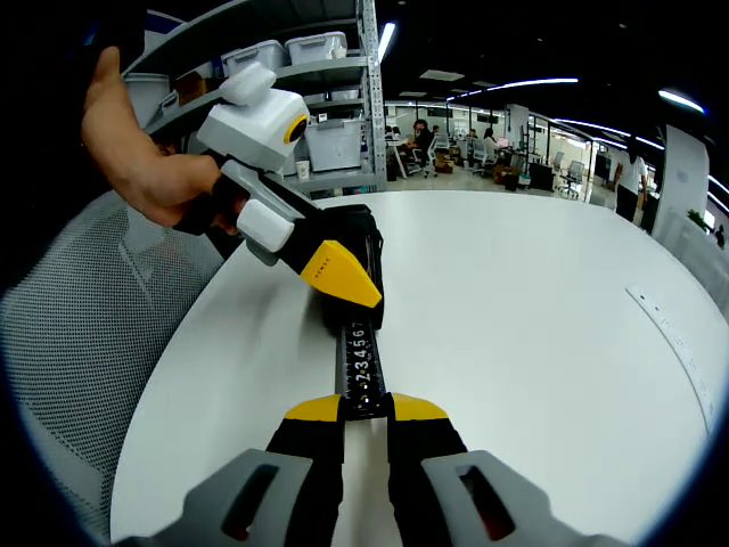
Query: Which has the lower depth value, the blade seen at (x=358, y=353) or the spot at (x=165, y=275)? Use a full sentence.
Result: Between the blade seen at (x=358, y=353) and the spot at (x=165, y=275), the one closer to the camera is the blade seen at (x=358, y=353).
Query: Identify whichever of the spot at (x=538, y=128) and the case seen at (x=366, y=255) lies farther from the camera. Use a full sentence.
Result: In terms of distance to the camera, between the spot at (x=538, y=128) and the case seen at (x=366, y=255) the larger belongs to the spot at (x=538, y=128).
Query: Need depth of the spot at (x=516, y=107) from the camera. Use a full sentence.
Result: From where the picture was taken, the spot at (x=516, y=107) is about 3816 millimetres away.
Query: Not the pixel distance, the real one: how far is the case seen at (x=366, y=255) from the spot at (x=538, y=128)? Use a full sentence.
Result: The case seen at (x=366, y=255) and the spot at (x=538, y=128) sit about 6468 millimetres from each other.
